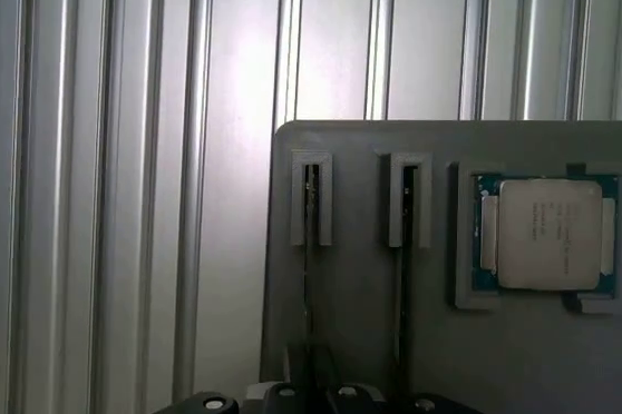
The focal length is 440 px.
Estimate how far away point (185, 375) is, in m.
0.199
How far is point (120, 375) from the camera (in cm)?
19.9
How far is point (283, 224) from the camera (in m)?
0.190
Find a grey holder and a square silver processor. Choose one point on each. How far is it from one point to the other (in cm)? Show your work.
Grey holder: pixel (363, 343), depth ≈ 18.7 cm
Square silver processor: pixel (550, 233), depth ≈ 16.9 cm
Offset across the image ≈ 8.4 cm
Depth offset = 18.7 - 16.9 = 1.8 cm
Distance = √(offset across the image² + depth offset²) = √(8.4² + 1.8²) = 8.6 cm
